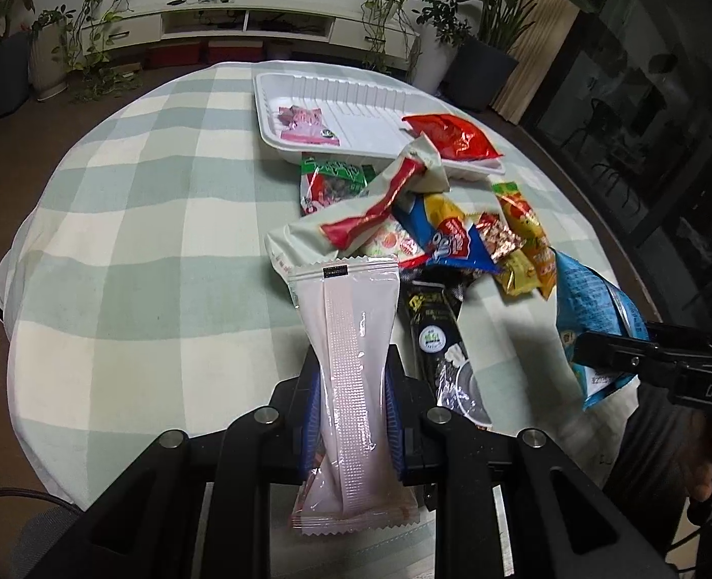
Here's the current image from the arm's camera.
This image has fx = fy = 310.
Prompt: Find the pale green-and-white checked cloth. Give the pixel, then the depth in centimetres.
Response: [147, 234], 17.5 centimetres

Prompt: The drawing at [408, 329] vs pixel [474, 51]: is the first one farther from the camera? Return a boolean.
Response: No drawing in view.

Prompt: Do you have the pink packet in sight? Return a boolean.
Response: True

Prompt: Now find how far pixel [379, 60] is from pixel [323, 156]. In centimetres, please. Just the number.
Response: 171.9

Prompt: Give a pixel on a low white media cabinet, and its distance along the optical axis in centimetres.
Response: [239, 20], 116.5 centimetres

